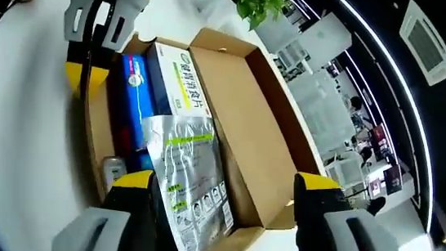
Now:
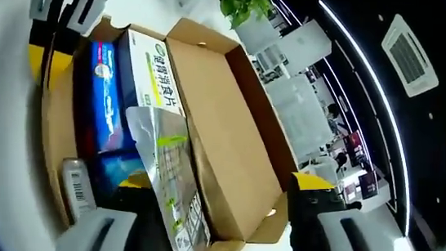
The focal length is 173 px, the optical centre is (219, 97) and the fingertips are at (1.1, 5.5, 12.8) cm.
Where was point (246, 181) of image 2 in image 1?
[267, 174]
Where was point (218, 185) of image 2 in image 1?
[242, 177]
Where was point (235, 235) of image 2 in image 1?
[256, 222]
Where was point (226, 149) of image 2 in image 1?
[249, 145]
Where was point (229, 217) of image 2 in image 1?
[250, 206]
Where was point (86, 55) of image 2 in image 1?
[118, 66]
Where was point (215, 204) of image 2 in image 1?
[239, 194]
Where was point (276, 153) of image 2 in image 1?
[297, 150]
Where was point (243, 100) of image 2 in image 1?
[264, 99]
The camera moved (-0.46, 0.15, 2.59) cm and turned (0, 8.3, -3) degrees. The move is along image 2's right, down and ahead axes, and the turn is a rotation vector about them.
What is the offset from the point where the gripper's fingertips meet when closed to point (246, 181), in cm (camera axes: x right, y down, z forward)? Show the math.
Same point in image 1: (267, 174)
Lens distortion: too large to triangulate
Depth by eye ~ 20.6 cm
Right of the camera ~ 3.5 cm
Down from the camera ~ 11.0 cm
From the fingertips = (right, down, depth) - fingertips = (3.5, 11.0, 20.6) - (1.1, 5.5, 12.8) = (2.4, 5.5, 7.8) cm
Between the fingers? no
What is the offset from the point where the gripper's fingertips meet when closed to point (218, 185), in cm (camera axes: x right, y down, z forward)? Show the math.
Same point in image 1: (242, 177)
Lens distortion: small
With the camera's turn undone = (242, 177) rotated by (0, -8.3, 3) degrees = (213, 177)
Disparity in y = 177 - 185 = -8 px, too small to triangulate
Depth by eye ~ 17.0 cm
Right of the camera ~ -0.1 cm
Down from the camera ~ 9.5 cm
From the fingertips = (right, down, depth) - fingertips = (-0.1, 9.5, 17.0) - (1.1, 5.5, 12.8) = (-1.2, 4.0, 4.2) cm
Between the fingers? no
